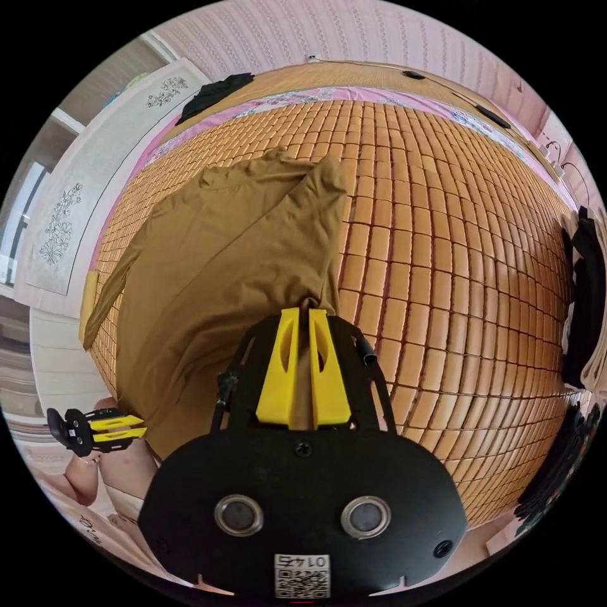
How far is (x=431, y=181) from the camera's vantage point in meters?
0.17

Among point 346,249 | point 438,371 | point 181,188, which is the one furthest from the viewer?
point 181,188

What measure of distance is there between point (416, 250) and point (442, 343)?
10.0 cm

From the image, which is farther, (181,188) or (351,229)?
(181,188)

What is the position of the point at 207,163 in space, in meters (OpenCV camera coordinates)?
(-0.219, -0.332, 0.284)

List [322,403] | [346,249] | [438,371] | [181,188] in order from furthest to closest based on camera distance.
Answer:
[181,188] → [346,249] → [438,371] → [322,403]

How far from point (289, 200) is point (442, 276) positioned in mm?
202

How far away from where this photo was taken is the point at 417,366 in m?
0.14

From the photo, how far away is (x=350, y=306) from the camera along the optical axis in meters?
0.17

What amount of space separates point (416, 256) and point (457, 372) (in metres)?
0.13

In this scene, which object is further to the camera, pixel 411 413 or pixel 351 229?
pixel 351 229

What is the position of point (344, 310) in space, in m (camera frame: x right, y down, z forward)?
(0.040, 0.000, 0.174)

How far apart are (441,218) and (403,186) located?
0.206 ft

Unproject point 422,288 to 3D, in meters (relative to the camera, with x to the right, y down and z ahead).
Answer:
(0.120, -0.023, 0.157)

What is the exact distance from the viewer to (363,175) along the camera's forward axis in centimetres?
19.1

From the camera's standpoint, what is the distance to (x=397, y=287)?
16.5cm

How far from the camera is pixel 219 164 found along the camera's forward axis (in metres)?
0.27

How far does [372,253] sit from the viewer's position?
0.580ft

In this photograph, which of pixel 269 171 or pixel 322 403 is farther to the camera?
pixel 269 171

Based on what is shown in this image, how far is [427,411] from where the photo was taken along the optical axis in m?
0.13

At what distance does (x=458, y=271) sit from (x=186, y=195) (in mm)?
466

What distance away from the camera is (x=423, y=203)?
16.6 centimetres

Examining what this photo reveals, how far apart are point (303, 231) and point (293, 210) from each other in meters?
0.04
